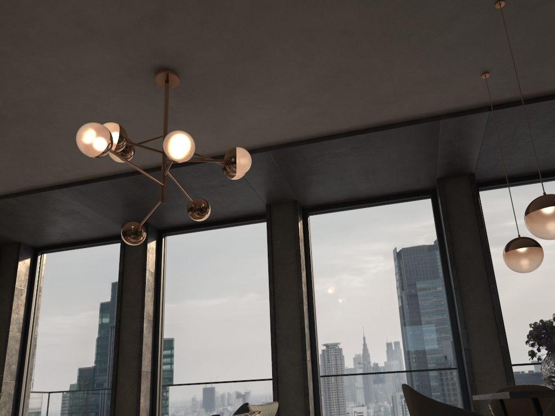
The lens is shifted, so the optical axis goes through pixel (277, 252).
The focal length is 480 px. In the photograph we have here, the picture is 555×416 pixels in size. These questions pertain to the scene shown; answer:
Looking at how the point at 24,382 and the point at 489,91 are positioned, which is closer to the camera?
the point at 489,91

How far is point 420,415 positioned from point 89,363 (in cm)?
483

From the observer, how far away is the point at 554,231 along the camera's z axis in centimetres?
241

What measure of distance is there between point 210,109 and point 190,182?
1.23 meters

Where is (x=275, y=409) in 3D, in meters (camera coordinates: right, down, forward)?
(-0.01, 0.92, 2.78)

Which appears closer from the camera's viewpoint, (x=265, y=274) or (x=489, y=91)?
(x=489, y=91)

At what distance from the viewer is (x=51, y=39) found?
308cm

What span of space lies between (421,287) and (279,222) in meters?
1.72

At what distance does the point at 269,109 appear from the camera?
389 centimetres

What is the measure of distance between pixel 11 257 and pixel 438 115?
18.5ft

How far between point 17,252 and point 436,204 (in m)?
5.38

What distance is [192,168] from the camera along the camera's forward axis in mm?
4689

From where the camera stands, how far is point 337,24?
3.05 m

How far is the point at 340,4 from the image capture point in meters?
2.90

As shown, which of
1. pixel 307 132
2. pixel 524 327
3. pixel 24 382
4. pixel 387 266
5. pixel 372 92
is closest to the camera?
pixel 372 92

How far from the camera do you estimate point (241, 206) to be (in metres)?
5.60

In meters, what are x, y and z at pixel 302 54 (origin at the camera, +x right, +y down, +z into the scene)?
(0.17, -1.36, 3.30)

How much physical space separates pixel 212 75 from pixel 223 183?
1.65 meters

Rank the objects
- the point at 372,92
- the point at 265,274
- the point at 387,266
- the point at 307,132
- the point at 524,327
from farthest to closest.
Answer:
the point at 265,274
the point at 387,266
the point at 524,327
the point at 307,132
the point at 372,92

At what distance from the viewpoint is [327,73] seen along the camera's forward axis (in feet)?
11.5

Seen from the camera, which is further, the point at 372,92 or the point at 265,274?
the point at 265,274

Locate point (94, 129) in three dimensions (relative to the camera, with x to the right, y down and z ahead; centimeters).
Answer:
(-98, -65, 255)

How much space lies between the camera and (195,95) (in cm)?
368
